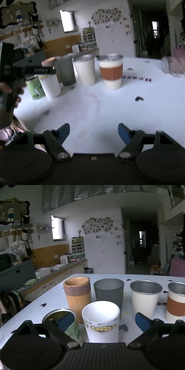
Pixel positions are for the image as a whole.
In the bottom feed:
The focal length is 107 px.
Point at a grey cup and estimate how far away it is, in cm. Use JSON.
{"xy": [109, 293], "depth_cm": 22.6}
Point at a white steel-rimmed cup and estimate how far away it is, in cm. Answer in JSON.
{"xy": [145, 297], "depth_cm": 21.9}
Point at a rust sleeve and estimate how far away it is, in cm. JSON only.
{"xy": [178, 303], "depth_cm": 20.4}
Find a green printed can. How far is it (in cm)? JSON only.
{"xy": [74, 328], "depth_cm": 17.9}
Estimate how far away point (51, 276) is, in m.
1.611
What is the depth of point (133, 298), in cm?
24.4
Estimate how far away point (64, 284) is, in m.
0.247
